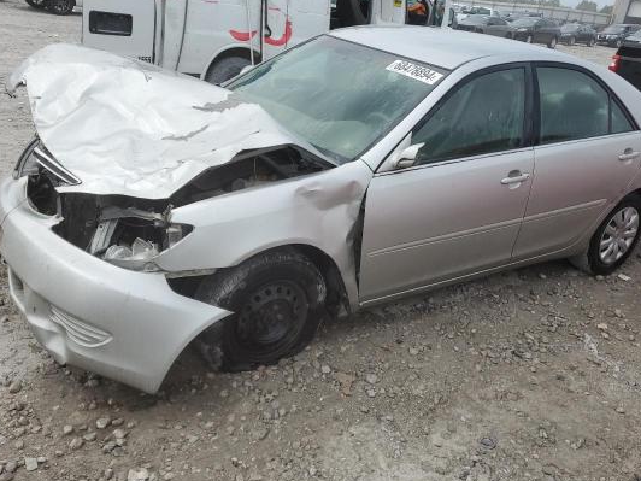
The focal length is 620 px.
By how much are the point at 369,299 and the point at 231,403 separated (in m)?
0.90

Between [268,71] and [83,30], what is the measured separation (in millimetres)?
3122

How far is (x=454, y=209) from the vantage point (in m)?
3.30

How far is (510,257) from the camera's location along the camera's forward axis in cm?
382

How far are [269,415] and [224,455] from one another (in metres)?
0.31

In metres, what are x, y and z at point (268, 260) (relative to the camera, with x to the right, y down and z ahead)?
(-0.24, 0.09, 2.83)

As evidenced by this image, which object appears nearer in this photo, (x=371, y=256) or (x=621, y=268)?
(x=371, y=256)

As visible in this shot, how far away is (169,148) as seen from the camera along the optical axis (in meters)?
2.83

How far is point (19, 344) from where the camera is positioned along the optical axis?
122 inches

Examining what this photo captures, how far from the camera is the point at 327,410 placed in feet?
9.58

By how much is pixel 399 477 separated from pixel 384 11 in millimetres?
7247

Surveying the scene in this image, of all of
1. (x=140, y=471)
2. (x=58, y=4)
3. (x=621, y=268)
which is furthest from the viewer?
(x=58, y=4)

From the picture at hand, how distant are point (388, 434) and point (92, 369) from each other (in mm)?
1335

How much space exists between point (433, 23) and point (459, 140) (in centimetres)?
656

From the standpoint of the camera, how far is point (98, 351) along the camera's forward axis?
2544 mm

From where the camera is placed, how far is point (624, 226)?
14.6 feet

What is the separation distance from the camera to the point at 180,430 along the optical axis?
2.70 m

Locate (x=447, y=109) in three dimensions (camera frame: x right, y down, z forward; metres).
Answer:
(0.68, -0.70, 3.29)

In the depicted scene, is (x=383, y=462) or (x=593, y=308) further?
(x=593, y=308)

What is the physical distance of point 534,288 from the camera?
4.29 metres

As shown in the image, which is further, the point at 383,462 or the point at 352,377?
the point at 352,377

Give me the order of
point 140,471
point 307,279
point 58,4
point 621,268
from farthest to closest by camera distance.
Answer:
point 58,4, point 621,268, point 307,279, point 140,471

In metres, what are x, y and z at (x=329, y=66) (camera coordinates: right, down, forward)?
(0.06, -1.06, 3.77)
